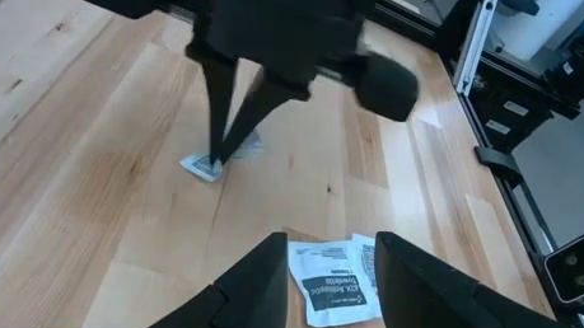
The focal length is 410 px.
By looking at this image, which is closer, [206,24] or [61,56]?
[206,24]

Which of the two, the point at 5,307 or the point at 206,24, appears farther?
the point at 206,24

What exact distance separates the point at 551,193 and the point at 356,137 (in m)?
2.55

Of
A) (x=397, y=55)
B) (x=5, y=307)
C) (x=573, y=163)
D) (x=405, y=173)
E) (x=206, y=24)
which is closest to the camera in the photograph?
(x=5, y=307)

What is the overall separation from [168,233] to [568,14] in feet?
14.09

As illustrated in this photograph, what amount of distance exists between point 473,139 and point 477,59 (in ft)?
0.52

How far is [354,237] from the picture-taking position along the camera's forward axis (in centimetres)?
28.1

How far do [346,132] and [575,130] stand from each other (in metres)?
3.92

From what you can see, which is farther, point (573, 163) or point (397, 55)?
point (573, 163)

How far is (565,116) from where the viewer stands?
2.306 ft

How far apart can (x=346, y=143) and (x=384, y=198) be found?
63 mm

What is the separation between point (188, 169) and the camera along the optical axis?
264 mm

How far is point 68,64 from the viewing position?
11.27 inches

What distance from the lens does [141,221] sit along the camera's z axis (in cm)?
22.4

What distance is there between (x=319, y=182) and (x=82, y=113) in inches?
6.54

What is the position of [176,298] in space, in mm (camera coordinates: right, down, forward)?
(-57, 66, 201)

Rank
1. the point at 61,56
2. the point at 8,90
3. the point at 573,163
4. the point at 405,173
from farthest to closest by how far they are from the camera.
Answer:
the point at 573,163 → the point at 405,173 → the point at 61,56 → the point at 8,90

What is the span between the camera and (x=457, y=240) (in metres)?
0.33

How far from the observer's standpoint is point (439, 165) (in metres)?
0.40

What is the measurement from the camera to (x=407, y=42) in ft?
2.04

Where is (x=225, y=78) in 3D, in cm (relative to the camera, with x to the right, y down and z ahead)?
(-3.6, -4.7, 23.0)

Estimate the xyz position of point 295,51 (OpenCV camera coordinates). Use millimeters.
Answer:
(2, -48, 178)

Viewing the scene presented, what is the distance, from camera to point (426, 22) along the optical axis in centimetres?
64.9
